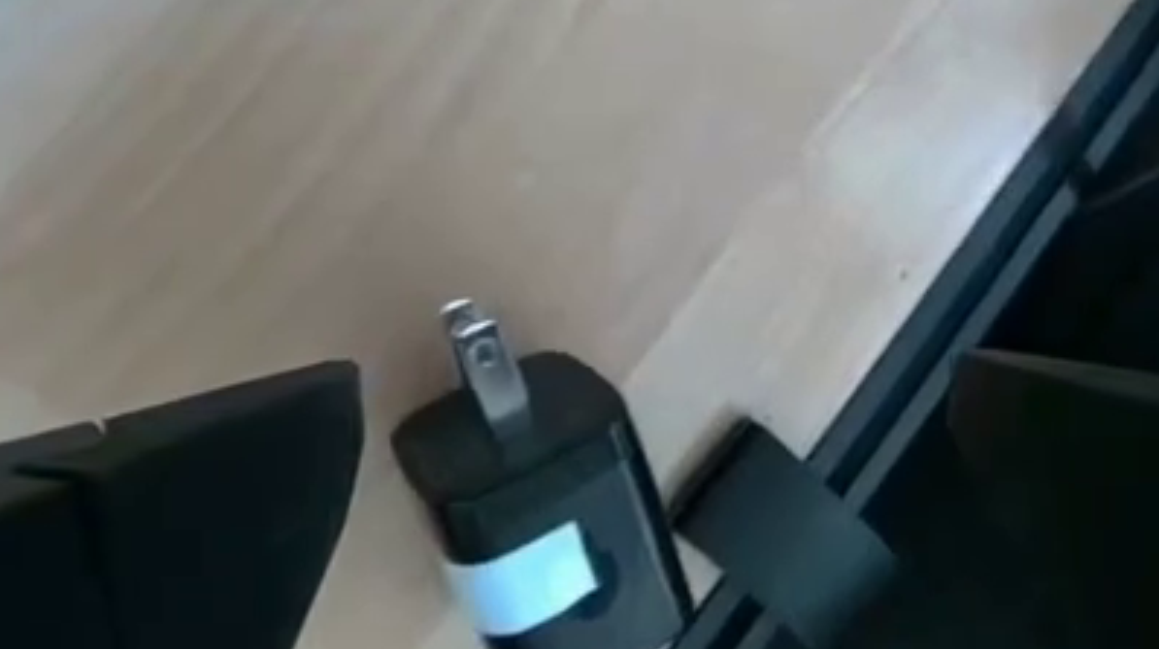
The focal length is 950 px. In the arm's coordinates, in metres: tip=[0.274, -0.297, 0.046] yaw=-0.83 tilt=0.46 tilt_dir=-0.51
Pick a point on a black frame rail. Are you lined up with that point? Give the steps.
Black frame rail: at (880, 408)
Spot straight below the gripper: (467, 267)
Gap right in the image: about 0.097 m
Gap up in the image: about -0.043 m
Image right, in the arm's axes = (cos(yaw), sin(yaw)) = (cos(-0.83), sin(-0.83)) = (0.675, -0.738)
Image up, in the arm's axes = (-sin(yaw), cos(yaw)) = (0.738, 0.675)
Move = gap right * image right + gap up * image up = 0.097 * (0.675, -0.738) + (-0.043) * (0.738, 0.675) = (0.034, -0.101) m
Target = tip + move = (0.274, -0.297) + (0.034, -0.101) = (0.308, -0.398) m
Distance to move = sqrt(0.034^2 + (-0.101)^2) = 0.107 m
Lined up (within 0.02 m)? 0.107 >= 0.02, so no
